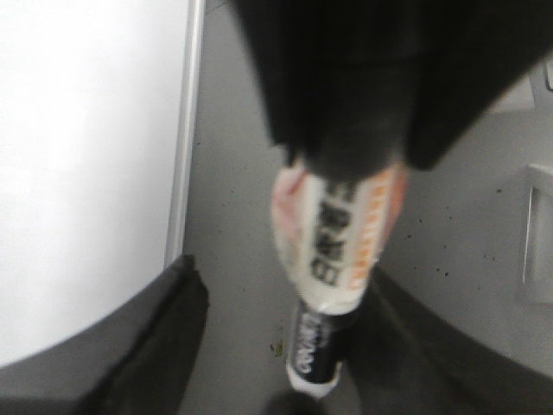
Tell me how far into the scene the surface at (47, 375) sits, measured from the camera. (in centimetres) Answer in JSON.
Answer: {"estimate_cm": 6.6}
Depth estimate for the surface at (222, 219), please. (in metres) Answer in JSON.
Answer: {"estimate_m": 1.055}
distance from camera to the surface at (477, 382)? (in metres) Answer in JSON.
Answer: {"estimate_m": 0.068}
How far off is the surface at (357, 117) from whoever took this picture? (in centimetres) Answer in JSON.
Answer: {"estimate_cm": 6.4}
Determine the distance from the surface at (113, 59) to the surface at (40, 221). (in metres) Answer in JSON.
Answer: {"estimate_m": 0.128}
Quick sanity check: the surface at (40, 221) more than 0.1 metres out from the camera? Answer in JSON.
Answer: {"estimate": true}
